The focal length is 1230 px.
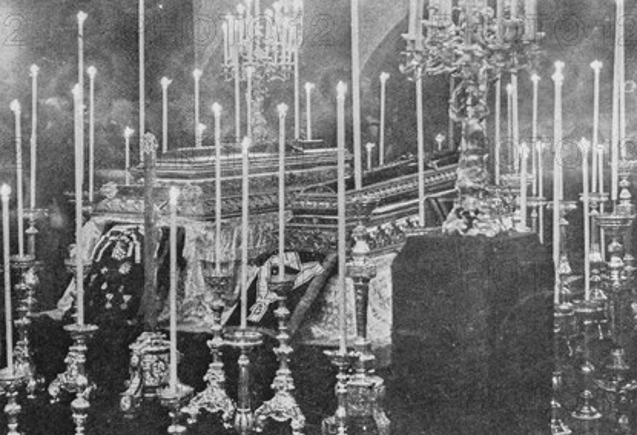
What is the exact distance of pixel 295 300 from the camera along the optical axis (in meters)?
4.01

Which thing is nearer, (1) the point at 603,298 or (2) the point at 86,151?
(1) the point at 603,298

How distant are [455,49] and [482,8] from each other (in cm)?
12

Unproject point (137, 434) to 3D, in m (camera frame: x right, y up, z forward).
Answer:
(-0.45, -0.54, 3.09)

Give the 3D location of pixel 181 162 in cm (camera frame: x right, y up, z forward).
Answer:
(-50, 20, 453)

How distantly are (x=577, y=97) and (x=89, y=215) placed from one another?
3.11 m

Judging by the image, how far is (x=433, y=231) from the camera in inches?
129

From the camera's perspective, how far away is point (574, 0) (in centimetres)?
668

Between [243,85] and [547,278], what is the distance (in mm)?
2883

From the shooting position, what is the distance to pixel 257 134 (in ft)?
17.4

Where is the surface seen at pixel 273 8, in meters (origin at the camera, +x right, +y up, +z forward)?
(-0.22, 1.02, 6.00)

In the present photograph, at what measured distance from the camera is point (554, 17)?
671 cm

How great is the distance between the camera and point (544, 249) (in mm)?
3097

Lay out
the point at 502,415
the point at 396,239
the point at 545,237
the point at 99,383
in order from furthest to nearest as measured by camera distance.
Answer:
the point at 545,237 > the point at 396,239 > the point at 99,383 > the point at 502,415

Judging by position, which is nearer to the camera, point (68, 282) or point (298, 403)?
point (298, 403)

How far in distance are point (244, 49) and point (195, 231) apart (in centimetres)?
119

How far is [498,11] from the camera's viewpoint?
9.86 feet

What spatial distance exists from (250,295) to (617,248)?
144 cm

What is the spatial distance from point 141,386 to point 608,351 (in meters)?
1.42

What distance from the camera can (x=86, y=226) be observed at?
15.0 feet

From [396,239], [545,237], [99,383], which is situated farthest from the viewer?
[545,237]

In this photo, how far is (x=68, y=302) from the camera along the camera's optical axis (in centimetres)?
451
